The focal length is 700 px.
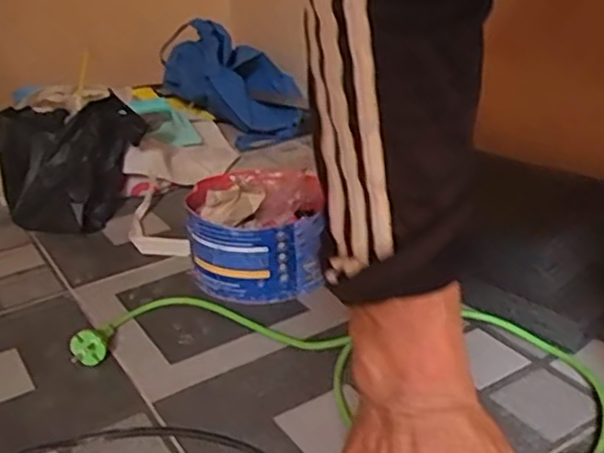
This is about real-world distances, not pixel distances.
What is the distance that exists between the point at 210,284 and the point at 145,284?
0.321 ft

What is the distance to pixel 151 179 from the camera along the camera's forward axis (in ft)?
3.61

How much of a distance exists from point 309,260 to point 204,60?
653 millimetres

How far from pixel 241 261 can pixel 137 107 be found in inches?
20.68

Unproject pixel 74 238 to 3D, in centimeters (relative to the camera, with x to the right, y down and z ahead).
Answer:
(-33.0, 1.7, 99.9)

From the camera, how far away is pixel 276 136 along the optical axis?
4.377ft

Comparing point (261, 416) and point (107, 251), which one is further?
point (107, 251)

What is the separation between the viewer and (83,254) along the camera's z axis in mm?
940

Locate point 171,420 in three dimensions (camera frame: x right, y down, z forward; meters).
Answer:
(-0.123, 0.183, 0.655)

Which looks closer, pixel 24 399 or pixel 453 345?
pixel 453 345

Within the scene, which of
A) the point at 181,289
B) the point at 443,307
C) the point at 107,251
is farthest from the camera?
the point at 107,251

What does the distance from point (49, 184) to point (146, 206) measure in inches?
5.75

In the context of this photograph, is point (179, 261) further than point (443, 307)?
Yes

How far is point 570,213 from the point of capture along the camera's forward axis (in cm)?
73.9

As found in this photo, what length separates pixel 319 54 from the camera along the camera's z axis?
0.999 ft

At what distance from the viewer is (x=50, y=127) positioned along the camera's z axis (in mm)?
1049

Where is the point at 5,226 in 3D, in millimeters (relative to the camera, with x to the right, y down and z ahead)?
(-469, -1, 1089)

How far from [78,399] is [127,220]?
1.313ft

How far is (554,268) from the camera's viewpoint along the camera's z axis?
730 millimetres

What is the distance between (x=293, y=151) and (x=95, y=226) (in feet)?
1.31

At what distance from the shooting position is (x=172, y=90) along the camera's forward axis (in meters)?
1.38

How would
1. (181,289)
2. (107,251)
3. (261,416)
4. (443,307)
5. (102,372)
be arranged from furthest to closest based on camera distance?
(107,251)
(181,289)
(102,372)
(261,416)
(443,307)

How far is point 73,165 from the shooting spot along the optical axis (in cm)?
99.0
